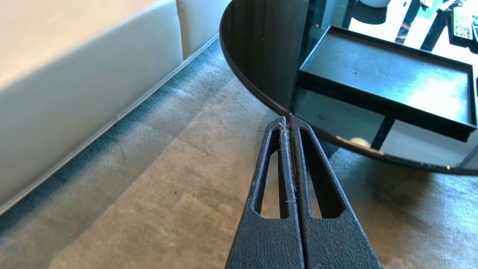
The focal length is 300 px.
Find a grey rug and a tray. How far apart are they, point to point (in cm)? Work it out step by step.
Grey rug: at (121, 229), depth ≈ 84.4 cm
Tray: at (400, 82), depth ≈ 64.3 cm
Offset in the image plane ≈ 79.2 cm
Depth offset = 84.4 − 64.3 = 20.1 cm
Total distance = √(offset in the image plane² + depth offset²) = √(79.2² + 20.1²) = 81.7 cm
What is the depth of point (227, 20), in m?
0.79
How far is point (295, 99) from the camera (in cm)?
59.4
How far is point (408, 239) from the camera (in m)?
0.87
